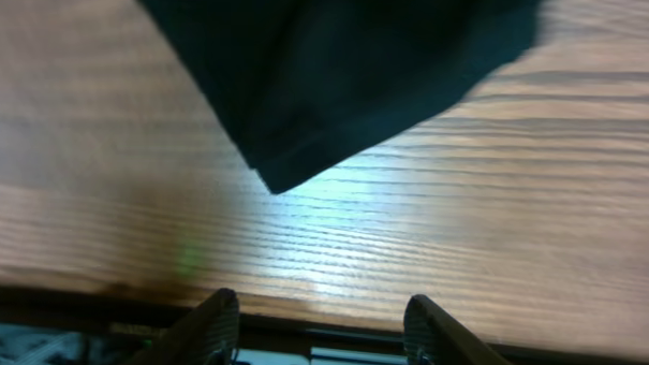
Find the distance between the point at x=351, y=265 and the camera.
210 mm
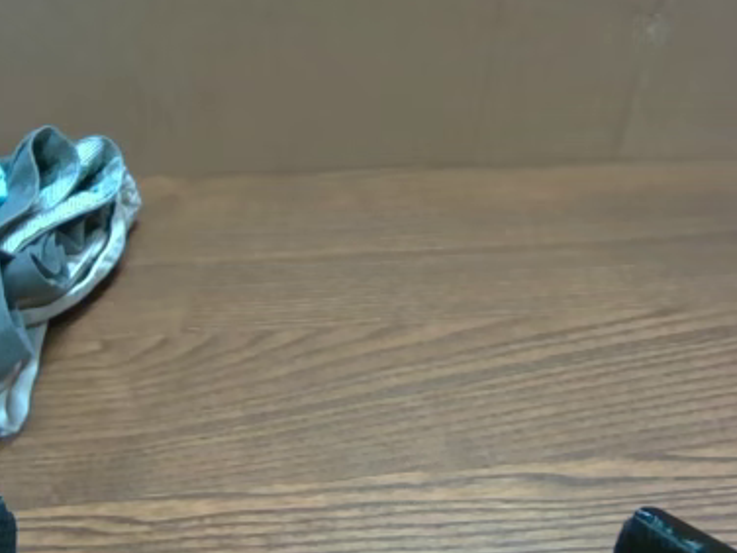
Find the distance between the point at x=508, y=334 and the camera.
400 mm
